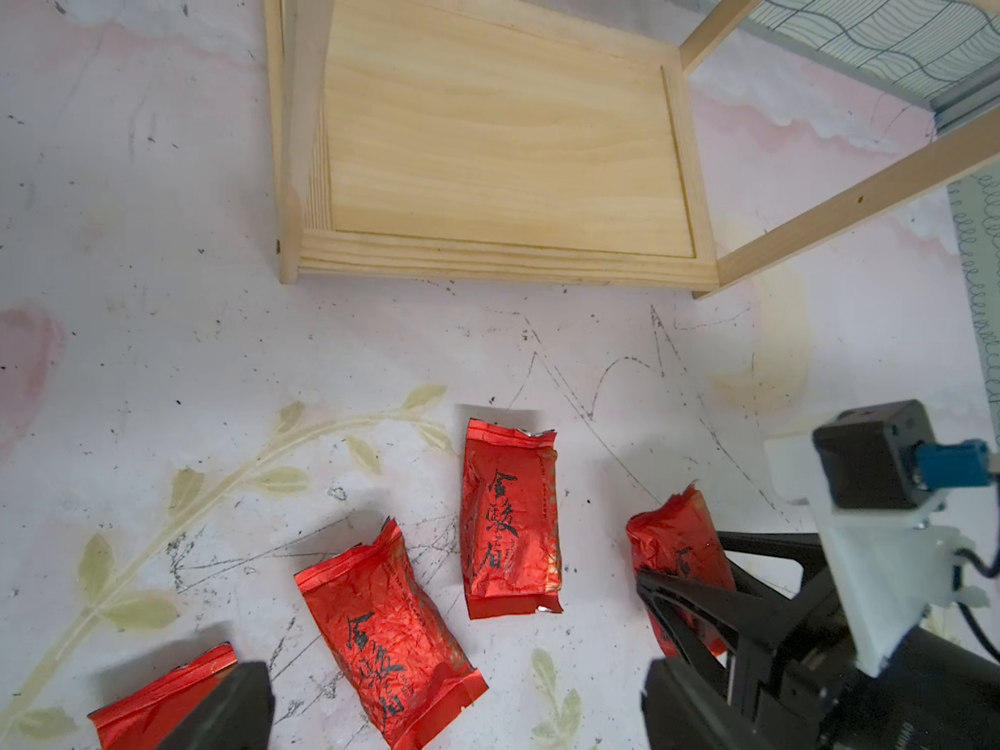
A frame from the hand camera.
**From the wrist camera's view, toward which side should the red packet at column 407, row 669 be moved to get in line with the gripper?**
right

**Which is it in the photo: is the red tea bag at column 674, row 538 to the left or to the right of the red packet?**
right

